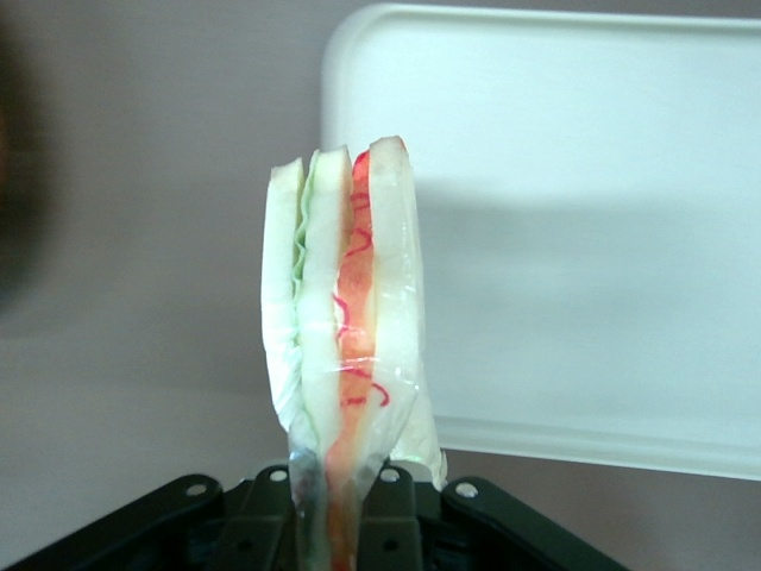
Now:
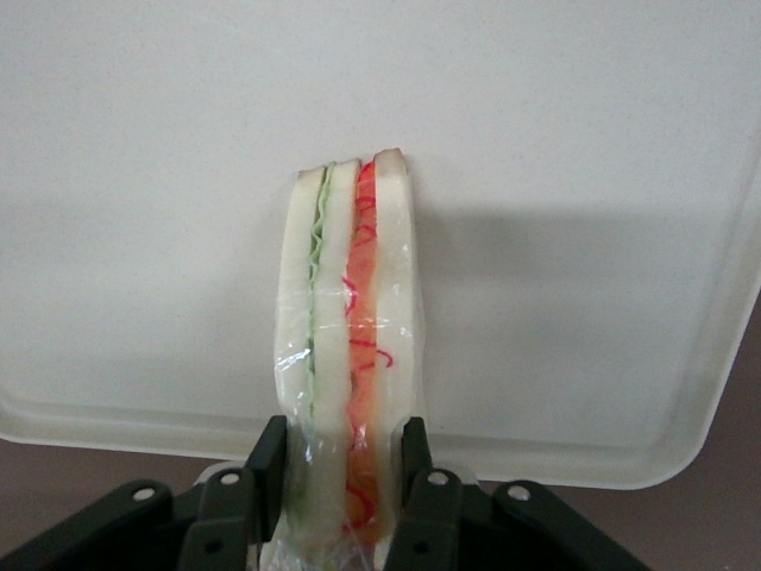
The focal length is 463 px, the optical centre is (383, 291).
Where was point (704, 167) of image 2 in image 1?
out of view
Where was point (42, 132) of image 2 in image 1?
[443, 219]
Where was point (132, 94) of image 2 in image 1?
[518, 195]
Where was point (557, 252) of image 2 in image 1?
out of view
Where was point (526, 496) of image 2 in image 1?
on the gripper
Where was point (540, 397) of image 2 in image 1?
out of view
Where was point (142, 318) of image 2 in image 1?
[481, 349]
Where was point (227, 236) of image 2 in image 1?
[564, 293]
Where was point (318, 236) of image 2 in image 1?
moved
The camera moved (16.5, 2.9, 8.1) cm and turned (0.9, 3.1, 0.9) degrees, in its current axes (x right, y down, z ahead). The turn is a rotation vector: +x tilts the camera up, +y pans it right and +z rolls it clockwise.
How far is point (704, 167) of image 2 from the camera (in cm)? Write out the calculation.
In image 1: out of view, so can't triangulate
Depth by eye ≈ 18.7 cm
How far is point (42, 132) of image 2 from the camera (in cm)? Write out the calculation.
In image 1: (443, 219)
Lens distortion: small
With the camera's turn undone = (443, 219) rotated by (-0.9, -3.1, -0.9) degrees = (417, 226)
Disparity in x = 417 - 42 = 375 px
Pixels from centre = 417 - 383 = 34 px
Depth = (focal length · move right - pixels from centre · move ahead) / disparity = (463 · 16.5 - 34 · 8.1) / 375 = (7639.5 - 275.4) / 375 = 7364.1 / 375 = 19.6 cm
